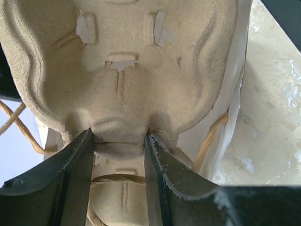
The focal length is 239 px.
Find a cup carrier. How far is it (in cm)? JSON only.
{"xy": [116, 39], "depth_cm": 14.7}
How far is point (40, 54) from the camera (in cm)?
11.5
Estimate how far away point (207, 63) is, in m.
0.110
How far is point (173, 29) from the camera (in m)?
0.125
